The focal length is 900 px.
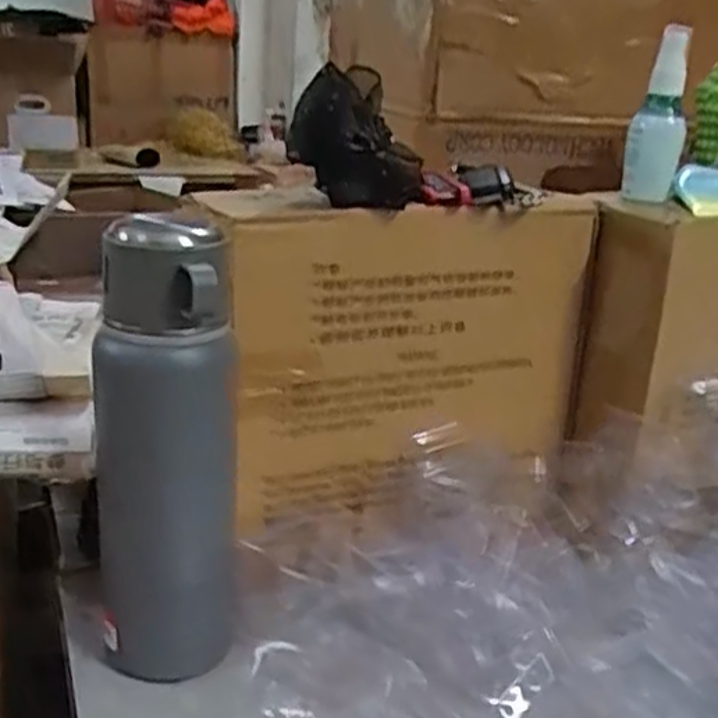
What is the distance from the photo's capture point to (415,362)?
647mm

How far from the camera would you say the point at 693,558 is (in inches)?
22.30

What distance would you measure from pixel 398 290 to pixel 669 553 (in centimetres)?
24.6

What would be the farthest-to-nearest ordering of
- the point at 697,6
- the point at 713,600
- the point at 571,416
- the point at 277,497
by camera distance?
the point at 697,6
the point at 571,416
the point at 277,497
the point at 713,600

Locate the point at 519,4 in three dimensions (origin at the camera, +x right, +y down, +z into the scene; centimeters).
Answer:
(14.3, -31.5, 81.9)

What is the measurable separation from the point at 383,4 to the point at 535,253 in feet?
1.688

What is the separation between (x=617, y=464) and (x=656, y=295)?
4.75 inches

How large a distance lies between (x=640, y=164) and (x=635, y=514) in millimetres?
266

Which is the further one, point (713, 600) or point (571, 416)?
point (571, 416)

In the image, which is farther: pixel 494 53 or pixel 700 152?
pixel 494 53

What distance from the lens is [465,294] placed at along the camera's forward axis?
643 millimetres

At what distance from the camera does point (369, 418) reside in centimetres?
64.2

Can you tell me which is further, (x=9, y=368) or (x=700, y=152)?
(x=700, y=152)

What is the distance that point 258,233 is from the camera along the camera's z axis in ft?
1.843

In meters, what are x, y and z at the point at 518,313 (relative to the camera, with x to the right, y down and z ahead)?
(0.117, -0.033, 0.661)

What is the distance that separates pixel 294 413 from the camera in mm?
615

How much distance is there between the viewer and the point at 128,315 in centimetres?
48.7

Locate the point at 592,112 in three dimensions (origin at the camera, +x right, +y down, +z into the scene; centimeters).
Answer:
(21.9, -23.2, 86.2)

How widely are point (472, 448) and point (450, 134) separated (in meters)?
0.327

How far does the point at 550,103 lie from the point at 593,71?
5.1cm

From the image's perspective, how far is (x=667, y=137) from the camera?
66.9cm

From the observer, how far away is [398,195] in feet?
1.923

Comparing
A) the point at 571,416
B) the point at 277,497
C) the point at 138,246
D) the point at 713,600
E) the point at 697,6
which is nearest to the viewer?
the point at 138,246
